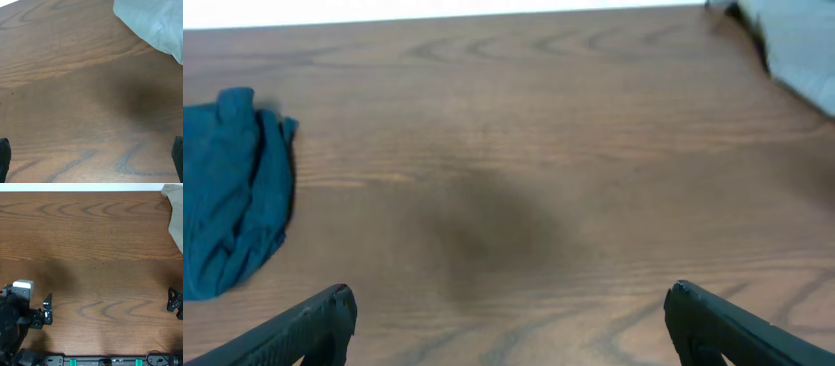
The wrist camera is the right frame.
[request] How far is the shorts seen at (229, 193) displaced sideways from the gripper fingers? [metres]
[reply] Left 0.311 m
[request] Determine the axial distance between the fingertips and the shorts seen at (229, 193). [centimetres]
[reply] 24.7 cm
